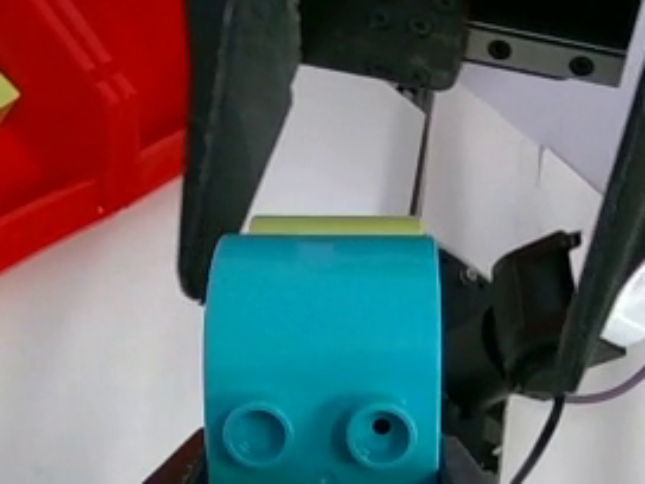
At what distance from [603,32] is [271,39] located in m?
0.073

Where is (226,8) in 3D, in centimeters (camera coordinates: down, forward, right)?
(-4.3, 17.8, -1.8)

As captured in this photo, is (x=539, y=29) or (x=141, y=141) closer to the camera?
(x=539, y=29)

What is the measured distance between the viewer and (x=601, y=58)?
0.211 meters

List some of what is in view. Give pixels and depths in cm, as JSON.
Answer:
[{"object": "red tray", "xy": [157, 27], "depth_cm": 59.4}, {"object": "chunky teal brick", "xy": [323, 442], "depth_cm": 11.9}]

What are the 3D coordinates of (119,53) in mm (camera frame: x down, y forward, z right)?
(-116, 602, -126)

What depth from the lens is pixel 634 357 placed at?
0.833 meters

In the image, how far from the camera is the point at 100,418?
0.482 m

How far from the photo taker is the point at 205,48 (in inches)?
7.14

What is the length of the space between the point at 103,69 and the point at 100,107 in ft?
0.063

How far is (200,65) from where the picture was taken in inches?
7.18

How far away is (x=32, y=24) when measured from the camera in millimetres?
482

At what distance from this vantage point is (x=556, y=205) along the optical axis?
842mm

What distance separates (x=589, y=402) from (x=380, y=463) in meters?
0.689

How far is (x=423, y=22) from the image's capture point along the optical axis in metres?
0.214

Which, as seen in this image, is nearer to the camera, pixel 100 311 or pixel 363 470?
pixel 363 470

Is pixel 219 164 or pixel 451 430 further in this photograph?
pixel 451 430

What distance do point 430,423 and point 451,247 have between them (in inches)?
23.91
